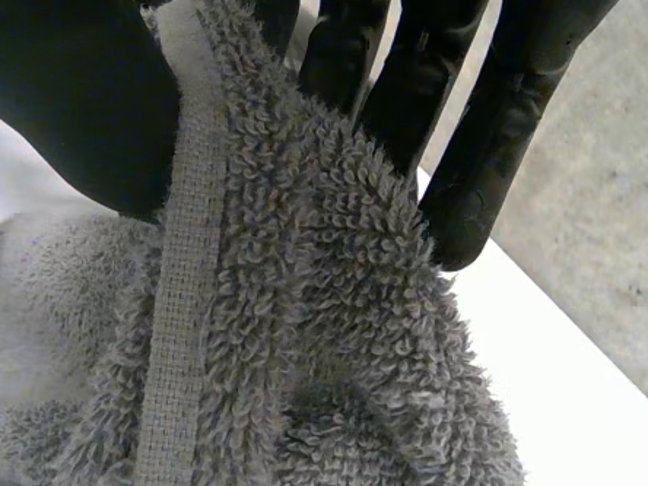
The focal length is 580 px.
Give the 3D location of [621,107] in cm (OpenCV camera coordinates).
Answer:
(33.0, -15.1, 67.3)

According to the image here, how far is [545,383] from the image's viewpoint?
58.1 centimetres

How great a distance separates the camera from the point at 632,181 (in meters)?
0.673

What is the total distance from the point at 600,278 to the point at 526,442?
0.955ft

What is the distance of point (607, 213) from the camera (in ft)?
2.264

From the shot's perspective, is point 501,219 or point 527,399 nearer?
point 527,399

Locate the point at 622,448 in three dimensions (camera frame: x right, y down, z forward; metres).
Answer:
(0.283, 0.196, 0.567)

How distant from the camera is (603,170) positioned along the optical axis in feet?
2.258

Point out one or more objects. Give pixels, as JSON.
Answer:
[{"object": "grey towel", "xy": [292, 393]}]

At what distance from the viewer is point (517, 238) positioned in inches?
29.65

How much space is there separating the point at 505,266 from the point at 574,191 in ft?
0.384

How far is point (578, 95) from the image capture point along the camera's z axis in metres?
0.697

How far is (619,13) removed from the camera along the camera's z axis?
2.181 ft

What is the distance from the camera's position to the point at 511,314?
64.9 cm

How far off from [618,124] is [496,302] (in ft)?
0.800

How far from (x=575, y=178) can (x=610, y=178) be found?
1.45 inches
